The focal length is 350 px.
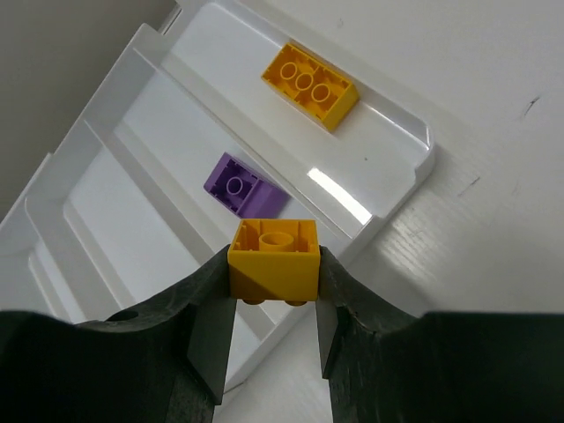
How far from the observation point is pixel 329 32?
0.852 ft

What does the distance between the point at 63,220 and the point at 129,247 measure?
0.328 feet

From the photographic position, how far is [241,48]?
0.29 m

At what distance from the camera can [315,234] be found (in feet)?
0.44

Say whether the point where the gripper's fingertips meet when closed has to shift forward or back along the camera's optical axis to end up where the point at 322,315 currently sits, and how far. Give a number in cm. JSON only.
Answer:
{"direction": "back", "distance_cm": 4.3}

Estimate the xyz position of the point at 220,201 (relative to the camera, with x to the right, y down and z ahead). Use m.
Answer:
(-0.049, -0.005, 0.245)

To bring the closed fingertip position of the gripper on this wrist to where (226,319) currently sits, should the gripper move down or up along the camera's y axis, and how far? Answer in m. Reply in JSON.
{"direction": "down", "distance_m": 0.018}

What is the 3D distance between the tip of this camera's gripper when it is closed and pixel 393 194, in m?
0.10

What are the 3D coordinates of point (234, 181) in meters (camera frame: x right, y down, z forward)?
(-0.039, -0.020, 0.245)

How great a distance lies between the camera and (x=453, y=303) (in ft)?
0.65

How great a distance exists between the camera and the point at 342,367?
2.55 inches

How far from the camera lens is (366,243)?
8.63 inches

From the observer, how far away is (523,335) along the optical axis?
0.03 m

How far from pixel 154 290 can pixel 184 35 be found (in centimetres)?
23.3

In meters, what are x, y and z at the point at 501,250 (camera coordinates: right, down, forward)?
(0.119, 0.023, 0.193)

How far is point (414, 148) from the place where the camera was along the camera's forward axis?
219 millimetres

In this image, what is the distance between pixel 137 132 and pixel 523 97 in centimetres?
30.8

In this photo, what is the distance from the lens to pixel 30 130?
37.1cm

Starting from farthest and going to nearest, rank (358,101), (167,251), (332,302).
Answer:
(167,251), (358,101), (332,302)

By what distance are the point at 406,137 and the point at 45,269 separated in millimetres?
370

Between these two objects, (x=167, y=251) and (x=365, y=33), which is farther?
(x=167, y=251)

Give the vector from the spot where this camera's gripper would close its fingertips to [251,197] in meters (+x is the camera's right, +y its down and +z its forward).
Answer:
(-0.020, -0.027, 0.087)

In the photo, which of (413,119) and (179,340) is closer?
(179,340)

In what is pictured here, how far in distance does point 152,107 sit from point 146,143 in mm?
34

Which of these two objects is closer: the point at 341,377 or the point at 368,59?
the point at 341,377

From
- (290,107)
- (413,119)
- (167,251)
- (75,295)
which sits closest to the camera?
(413,119)

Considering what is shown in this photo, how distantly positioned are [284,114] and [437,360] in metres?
0.25
